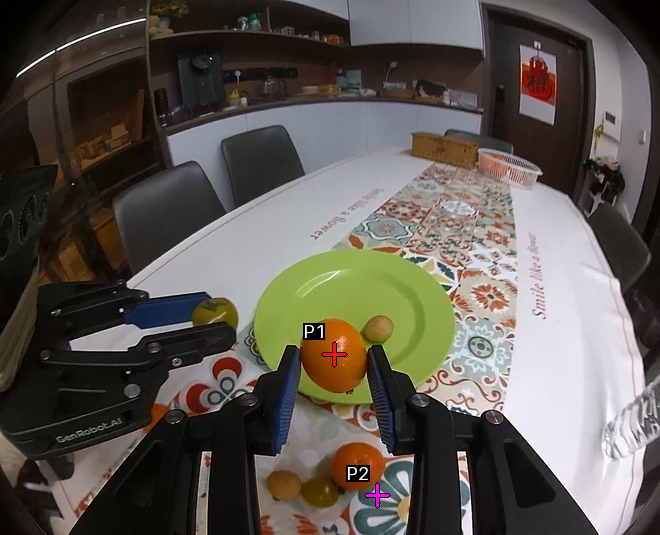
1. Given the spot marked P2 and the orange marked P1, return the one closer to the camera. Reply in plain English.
Of the two, the spot marked P2 and the orange marked P1, the one nearest the camera is the orange marked P1.
